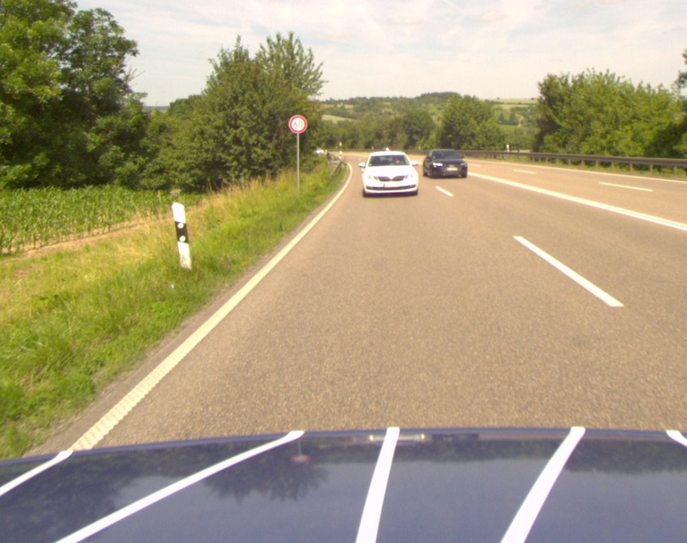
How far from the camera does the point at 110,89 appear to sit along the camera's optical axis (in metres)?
30.9

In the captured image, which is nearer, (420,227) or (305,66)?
(420,227)

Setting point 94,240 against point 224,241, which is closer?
point 224,241

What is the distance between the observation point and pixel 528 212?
13.1 metres

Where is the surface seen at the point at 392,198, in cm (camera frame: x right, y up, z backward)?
(165, 232, -1735)

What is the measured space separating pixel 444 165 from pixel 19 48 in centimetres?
2140

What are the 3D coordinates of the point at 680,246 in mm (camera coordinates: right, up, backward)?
(5401, 376, -8362)

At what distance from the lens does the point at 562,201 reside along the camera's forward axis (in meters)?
14.9

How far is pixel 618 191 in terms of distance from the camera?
684 inches

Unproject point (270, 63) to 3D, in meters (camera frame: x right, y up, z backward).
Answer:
(-4.19, 12.07, -30.63)

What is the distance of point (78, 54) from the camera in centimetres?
3283

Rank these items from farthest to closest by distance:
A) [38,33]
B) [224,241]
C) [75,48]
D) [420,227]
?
[75,48], [38,33], [420,227], [224,241]

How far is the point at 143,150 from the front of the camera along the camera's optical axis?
110 ft

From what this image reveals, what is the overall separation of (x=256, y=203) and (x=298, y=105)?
49.4 ft

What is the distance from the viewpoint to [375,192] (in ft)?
55.2

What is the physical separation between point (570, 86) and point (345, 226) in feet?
127

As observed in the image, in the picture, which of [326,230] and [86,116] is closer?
[326,230]

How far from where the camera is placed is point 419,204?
15640mm

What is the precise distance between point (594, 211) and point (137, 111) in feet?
92.3

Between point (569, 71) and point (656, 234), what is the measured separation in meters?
38.5

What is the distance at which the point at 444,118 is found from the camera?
73916 mm

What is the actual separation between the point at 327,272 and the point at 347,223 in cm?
481

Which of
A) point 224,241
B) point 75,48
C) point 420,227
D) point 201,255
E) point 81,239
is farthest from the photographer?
point 75,48
